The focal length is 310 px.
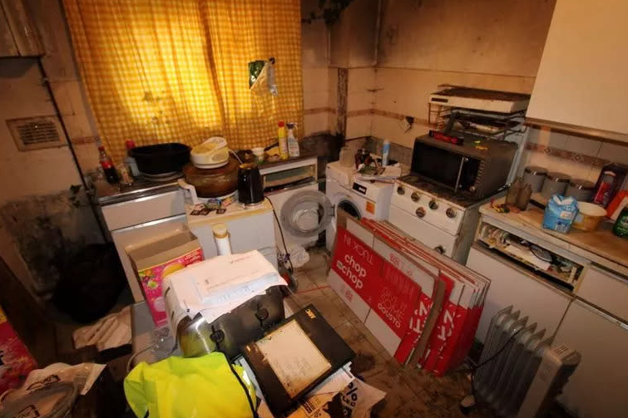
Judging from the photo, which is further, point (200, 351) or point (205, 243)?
point (205, 243)

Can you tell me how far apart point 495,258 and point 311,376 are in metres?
1.68

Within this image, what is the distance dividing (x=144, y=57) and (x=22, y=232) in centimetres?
183

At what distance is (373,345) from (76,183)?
2.91 m

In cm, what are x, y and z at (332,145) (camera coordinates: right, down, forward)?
(22, -77, 373)

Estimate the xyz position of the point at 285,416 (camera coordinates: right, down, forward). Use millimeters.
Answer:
(-94, 692, 1019)

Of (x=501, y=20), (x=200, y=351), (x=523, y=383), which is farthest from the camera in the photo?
(x=501, y=20)

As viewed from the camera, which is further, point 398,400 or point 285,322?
point 398,400

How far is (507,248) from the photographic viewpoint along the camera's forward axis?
2.14m

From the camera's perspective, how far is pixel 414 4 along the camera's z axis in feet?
9.47

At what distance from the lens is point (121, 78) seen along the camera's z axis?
98.1 inches

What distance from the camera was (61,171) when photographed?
2.66 m

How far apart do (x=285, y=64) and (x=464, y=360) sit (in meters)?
3.08

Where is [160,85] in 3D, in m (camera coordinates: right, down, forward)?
(-1.30, -1.05, 2.64)

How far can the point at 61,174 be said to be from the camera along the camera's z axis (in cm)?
267

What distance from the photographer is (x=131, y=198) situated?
2.47 meters

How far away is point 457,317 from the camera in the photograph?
2064 mm

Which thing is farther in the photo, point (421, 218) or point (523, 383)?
point (421, 218)

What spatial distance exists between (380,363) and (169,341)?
1617mm

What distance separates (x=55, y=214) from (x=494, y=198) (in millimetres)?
3688

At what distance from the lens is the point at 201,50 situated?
271cm

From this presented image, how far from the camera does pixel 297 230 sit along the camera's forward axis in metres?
3.30

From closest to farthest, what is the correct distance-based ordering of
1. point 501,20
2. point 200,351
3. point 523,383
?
point 200,351 → point 523,383 → point 501,20
